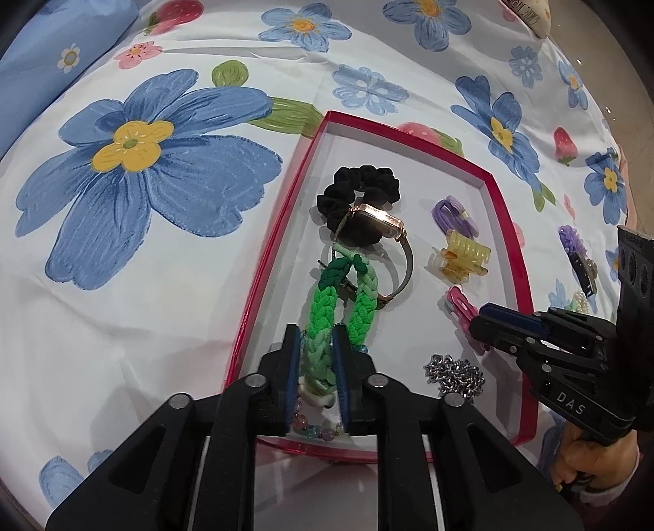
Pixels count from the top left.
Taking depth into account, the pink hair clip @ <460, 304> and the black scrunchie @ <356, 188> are one hundred twenty millimetres apart.
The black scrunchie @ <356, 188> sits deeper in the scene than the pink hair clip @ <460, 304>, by twenty-seven millimetres.
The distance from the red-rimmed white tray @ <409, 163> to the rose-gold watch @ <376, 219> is one hundred thirty-six millimetres.
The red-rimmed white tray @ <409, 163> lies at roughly two hundred forty-eight millimetres from the camera.
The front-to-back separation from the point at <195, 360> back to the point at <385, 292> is fifty millimetres.
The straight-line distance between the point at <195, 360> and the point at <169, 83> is three hundred six millimetres.
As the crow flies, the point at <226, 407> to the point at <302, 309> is ninety millimetres.
